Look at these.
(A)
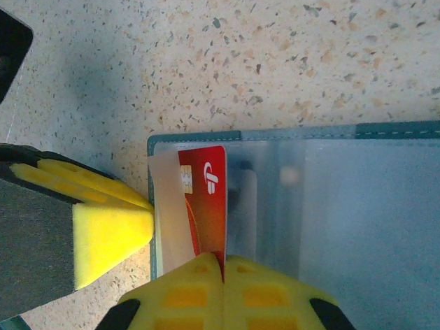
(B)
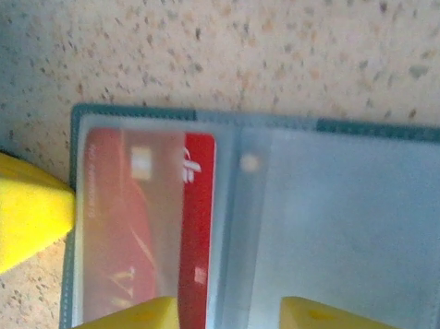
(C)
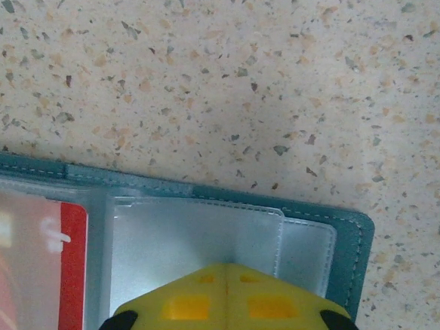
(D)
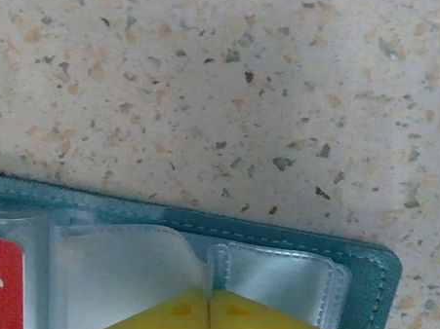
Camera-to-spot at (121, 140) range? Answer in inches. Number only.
4
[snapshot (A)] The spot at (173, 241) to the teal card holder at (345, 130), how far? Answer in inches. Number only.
3
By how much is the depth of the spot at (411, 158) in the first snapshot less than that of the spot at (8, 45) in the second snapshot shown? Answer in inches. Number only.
4
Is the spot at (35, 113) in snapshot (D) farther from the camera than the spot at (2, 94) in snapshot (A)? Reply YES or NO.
NO
